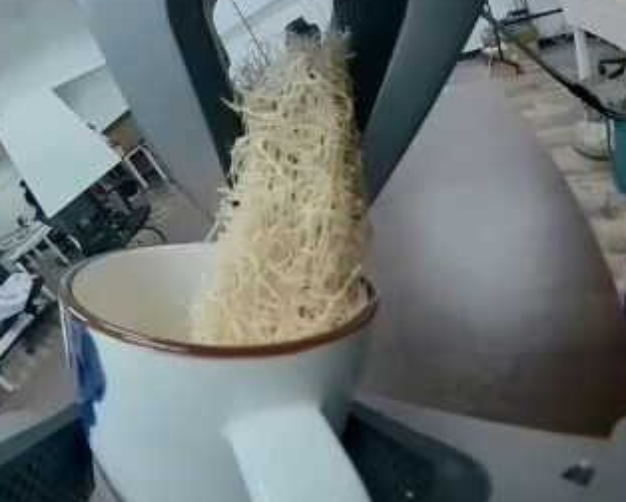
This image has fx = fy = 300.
[request] Report the point-to-point distance between the spot at pixel <473, 369> and the white cup seen at <198, 405>.
[reply] Approx. 238 millimeters
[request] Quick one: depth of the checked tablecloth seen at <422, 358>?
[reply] No checked tablecloth visible
